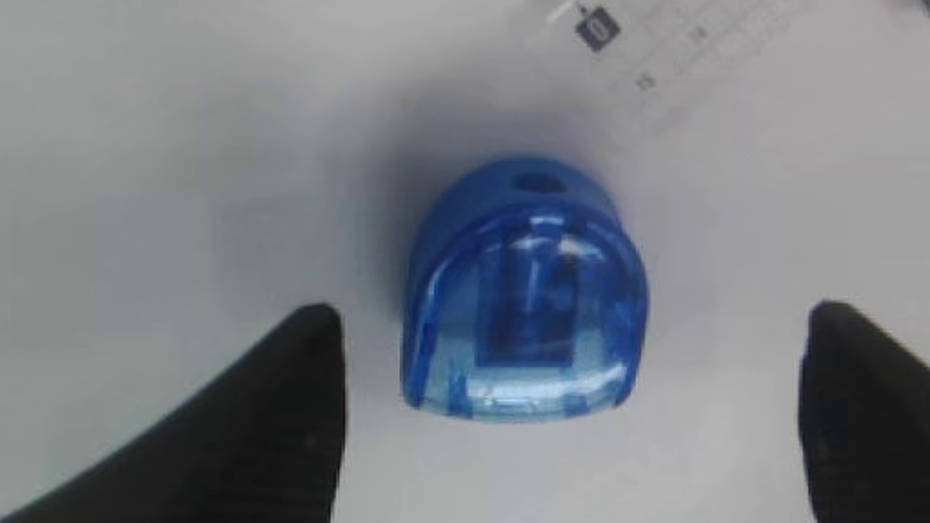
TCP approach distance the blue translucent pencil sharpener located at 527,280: 1.1 centimeters
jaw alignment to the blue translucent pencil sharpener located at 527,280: 0.7 centimeters left, 0.7 centimeters up
